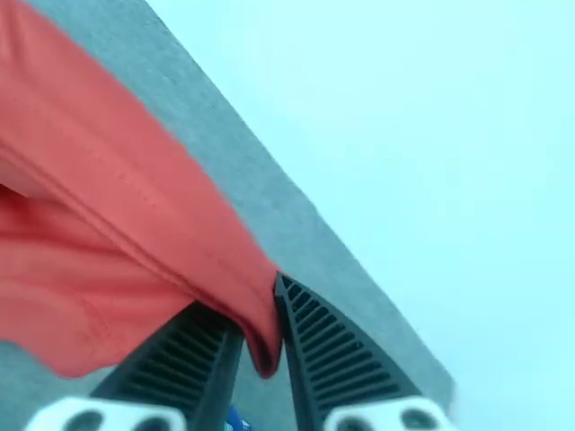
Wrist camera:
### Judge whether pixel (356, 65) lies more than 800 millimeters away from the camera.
nope

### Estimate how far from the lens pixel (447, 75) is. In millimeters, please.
375 millimeters

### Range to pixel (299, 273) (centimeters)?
50.4 centimeters

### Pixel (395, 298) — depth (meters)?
0.613 meters

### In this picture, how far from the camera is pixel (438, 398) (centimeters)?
61.4 centimeters

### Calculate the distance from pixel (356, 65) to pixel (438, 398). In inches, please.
19.6 inches

